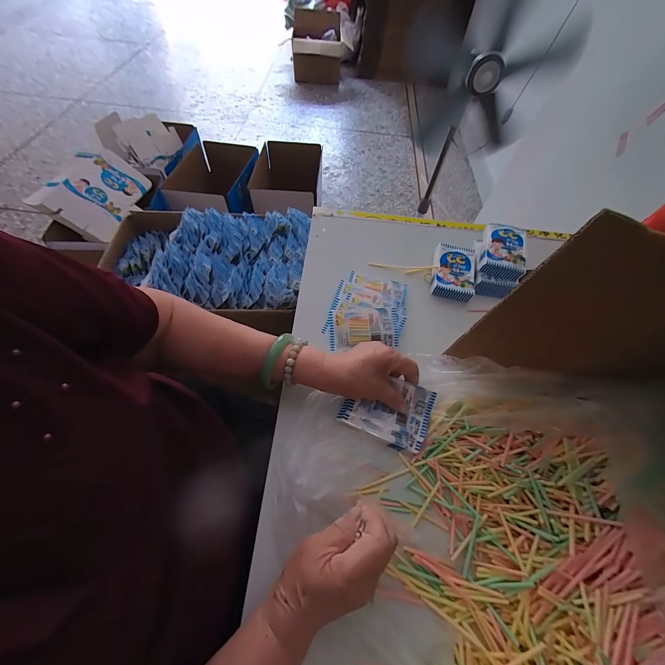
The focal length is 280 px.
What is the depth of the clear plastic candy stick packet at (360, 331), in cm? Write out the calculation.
Edge pixels: (330, 340), (397, 336)
Real size ≈ 10.4 cm
Size in the image = √((397 - 330)² + (340 - 336)²) = 67 px
Distance = focal length × real size / size in the image = 280 × 10.4 / 67 = 43.5 cm
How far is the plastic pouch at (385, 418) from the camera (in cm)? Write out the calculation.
Edge pixels: (344, 400), (426, 432)
Real size ≈ 11.8 cm
Size in the image = √((426 - 344)² + (432 - 400)²) = 88 px
Distance = focal length × real size / size in the image = 280 × 11.8 / 88 = 37.5 cm
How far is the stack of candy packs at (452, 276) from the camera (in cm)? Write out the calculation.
Edge pixels: (452, 245), (452, 300)
Real size ≈ 9.9 cm
Size in the image = 300 - 245 = 55 px
Distance = focal length × real size / size in the image = 280 × 9.9 / 55 = 50.4 cm
